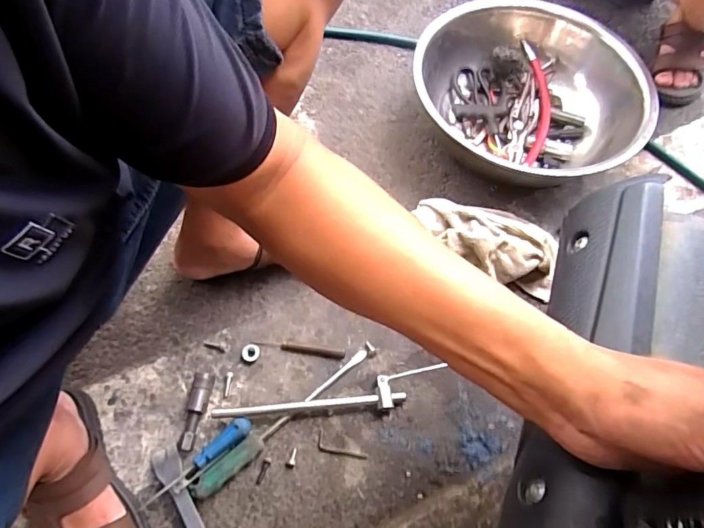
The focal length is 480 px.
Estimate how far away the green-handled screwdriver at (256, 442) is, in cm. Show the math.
Opposite edges: (192, 496), (369, 343)
Physical span across the view ≈ 30.0 cm
Span in the image = sqrt((369 - 192)^2 + (496 - 343)^2) = 234 px
Distance = focal length * physical span / span in the image = 480 * 30.0 / 234 = 61.5 cm
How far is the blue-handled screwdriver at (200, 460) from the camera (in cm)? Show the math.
Opposite edges: (146, 508), (241, 417)
Physical span across the view ≈ 15.8 cm
Span in the image = sqrt((241 - 146)^2 + (508 - 417)^2) = 132 px
Distance = focal length * physical span / span in the image = 480 * 15.8 / 132 = 57.5 cm
